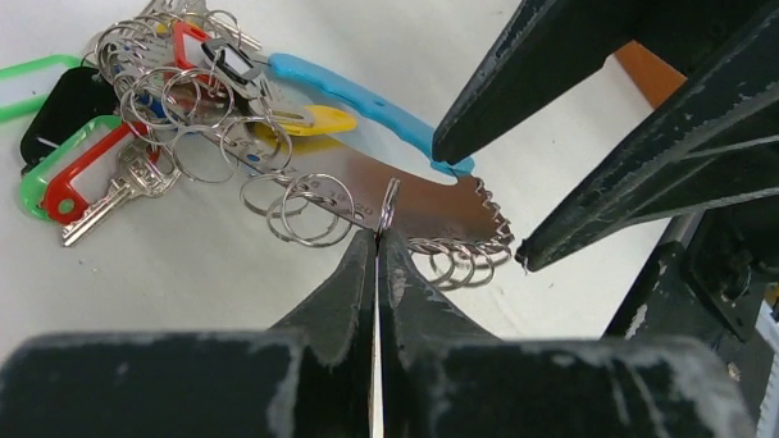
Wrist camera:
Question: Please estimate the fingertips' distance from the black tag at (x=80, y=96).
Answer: 0.136 m

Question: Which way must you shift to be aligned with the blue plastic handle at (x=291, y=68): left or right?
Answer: left

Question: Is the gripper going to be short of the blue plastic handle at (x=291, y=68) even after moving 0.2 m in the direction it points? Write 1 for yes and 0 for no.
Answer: 0

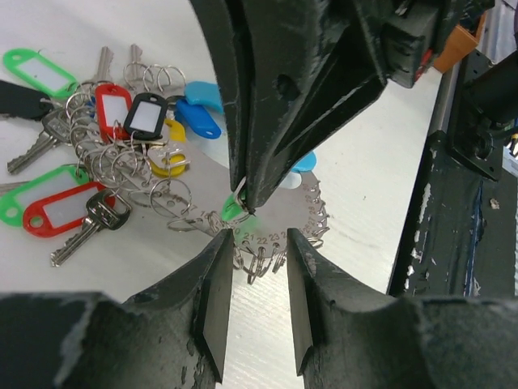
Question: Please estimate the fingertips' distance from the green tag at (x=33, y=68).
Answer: 0.192 m

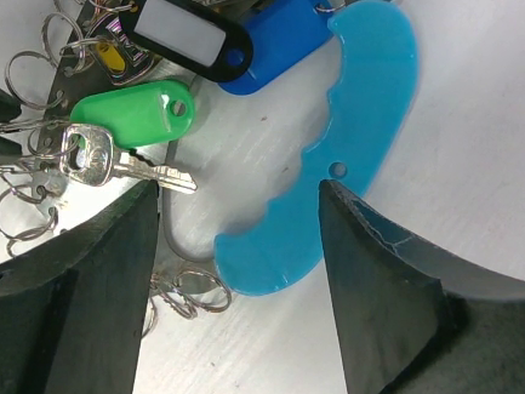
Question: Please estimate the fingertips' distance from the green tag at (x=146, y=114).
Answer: 0.047 m

